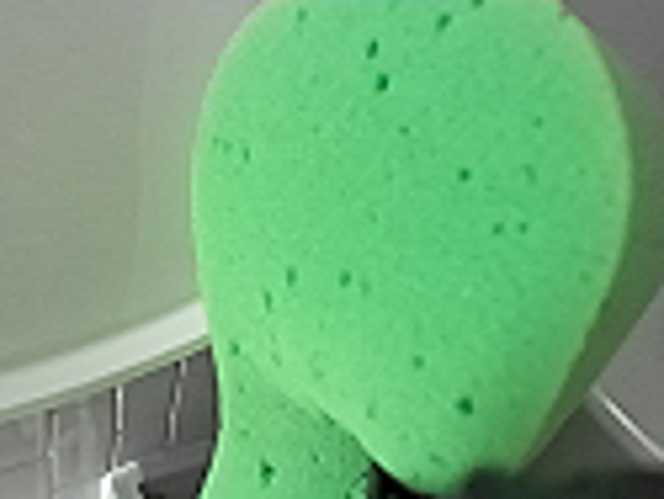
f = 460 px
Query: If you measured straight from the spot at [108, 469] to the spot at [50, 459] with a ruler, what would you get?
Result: The 3D distance between the spot at [108, 469] and the spot at [50, 459] comes to 10 cm.
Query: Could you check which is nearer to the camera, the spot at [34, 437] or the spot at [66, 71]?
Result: Looking at the spot at [34, 437] and the spot at [66, 71], what sits nearer the lens is the spot at [66, 71].
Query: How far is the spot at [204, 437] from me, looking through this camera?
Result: Looking through the camera, the spot at [204, 437] is about 78 cm away.
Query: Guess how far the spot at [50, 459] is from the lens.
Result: The spot at [50, 459] has a depth from the camera of 60 cm.
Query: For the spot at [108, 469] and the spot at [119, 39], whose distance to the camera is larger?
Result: Seen from the camera, of the spot at [108, 469] and the spot at [119, 39] the further one is the spot at [108, 469].
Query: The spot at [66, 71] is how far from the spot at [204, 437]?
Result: The estimated distance from the spot at [66, 71] to the spot at [204, 437] is 70 cm.
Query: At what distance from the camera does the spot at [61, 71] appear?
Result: The spot at [61, 71] has a depth from the camera of 20 cm.
